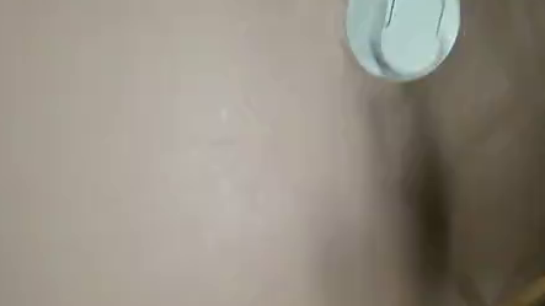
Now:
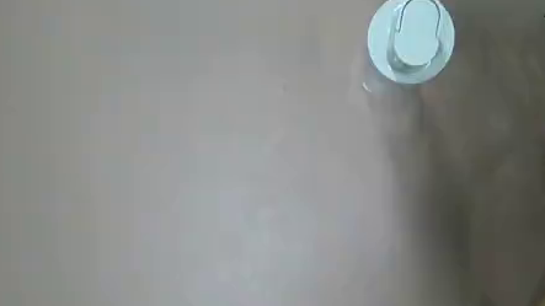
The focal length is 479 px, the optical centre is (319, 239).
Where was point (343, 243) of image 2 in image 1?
[314, 217]
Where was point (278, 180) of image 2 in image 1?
[240, 146]
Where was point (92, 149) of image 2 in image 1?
[15, 104]
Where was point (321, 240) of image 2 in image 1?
[289, 213]
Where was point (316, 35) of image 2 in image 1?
out of view
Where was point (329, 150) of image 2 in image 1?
[298, 113]
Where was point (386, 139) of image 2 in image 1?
[366, 102]
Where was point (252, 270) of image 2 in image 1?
[213, 244]
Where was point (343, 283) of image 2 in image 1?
[313, 258]
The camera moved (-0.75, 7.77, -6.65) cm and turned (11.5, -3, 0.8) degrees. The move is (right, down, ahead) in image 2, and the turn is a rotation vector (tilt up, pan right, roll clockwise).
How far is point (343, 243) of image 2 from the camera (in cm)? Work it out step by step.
Match in image 1: (314, 217)
Lens distortion: small
With the camera's turn undone = (314, 217) rotated by (-11.5, 3, -0.8) degrees = (340, 314)
Disparity in y = 314 − 243 = 71 px
Pixels from centre = 314 − 239 = 75 px
Depth = (focal length × move down − pixels from centre × move ahead) ÷ disparity = (479 × 7.77 − 75 × (-6.65)) ÷ 71 = (3721.83 − (-498.75)) ÷ 71 = 4220.58 ÷ 71 = 59.4 cm
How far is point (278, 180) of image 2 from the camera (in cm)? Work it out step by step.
Match in image 1: (240, 146)
Lens distortion: small
With the camera's turn undone = (240, 146) rotated by (-11.5, 3, -0.8) degrees = (266, 245)
Disparity in y = 245 − 180 = 65 px
Pixels from centre = 245 − 239 = 6 px
Depth = (focal length × move down − pixels from centre × move ahead) ÷ disparity = (479 × 7.77 − 6 × (-6.65)) ÷ 65 = (3721.83 − (-39.9)) ÷ 65 = 3761.73 ÷ 65 = 57.9 cm
